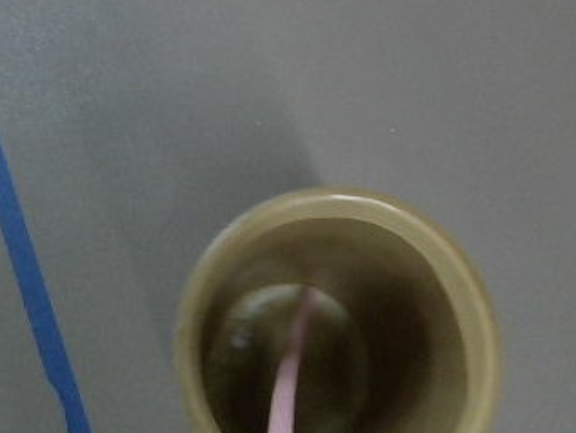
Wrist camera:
Distance from camera to point column 200, row 93: does it exceed 26 cm?
yes
Does point column 411, row 292 or point column 88, row 22 sit farther from the camera? Reply in plain English.
Point column 88, row 22 is deeper.
Kindly provide the distance between point column 338, row 224 and point column 411, row 292. Reply in plain English.
3.2 cm
For this image, is the camera closer to point column 99, row 199 or not, when compared with point column 289, row 281?
no
Depth of point column 113, row 95 from the viewer? Reply in plain English.
About 35.5 cm.
depth from camera for point column 338, row 224
Reply in plain English.
Roughly 23.1 cm from the viewpoint.
What is the Euclidean distance between point column 113, row 95 and point column 99, row 199? Reply in plain English.
Estimated: 4.7 cm.
Using depth, how far is point column 88, row 22 from point column 289, row 281? Reply in plain English.
I get 15.4 cm.
